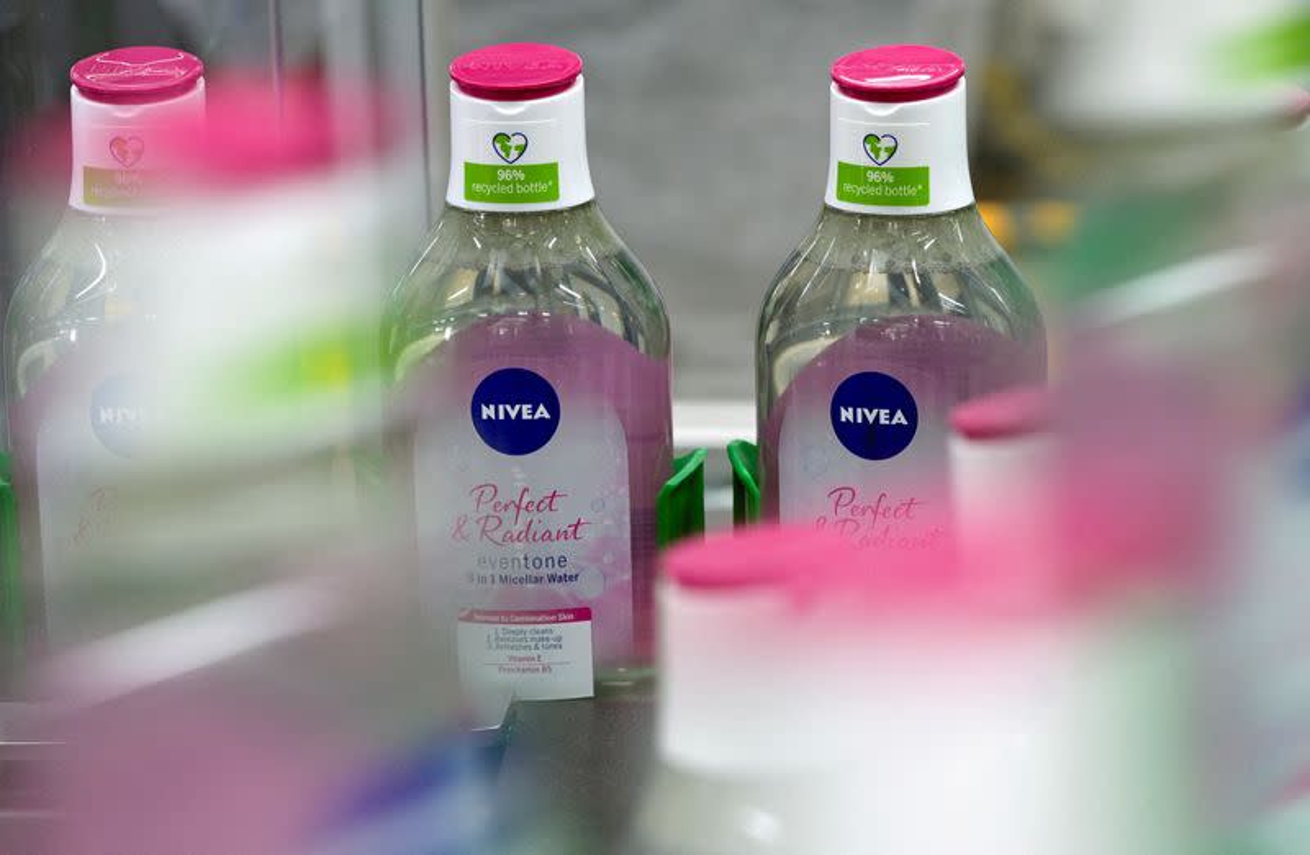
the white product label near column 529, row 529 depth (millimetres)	734
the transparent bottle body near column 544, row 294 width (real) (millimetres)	83
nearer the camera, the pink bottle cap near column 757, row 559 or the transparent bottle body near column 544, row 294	pink bottle cap
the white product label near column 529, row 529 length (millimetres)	88
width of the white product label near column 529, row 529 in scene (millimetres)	55
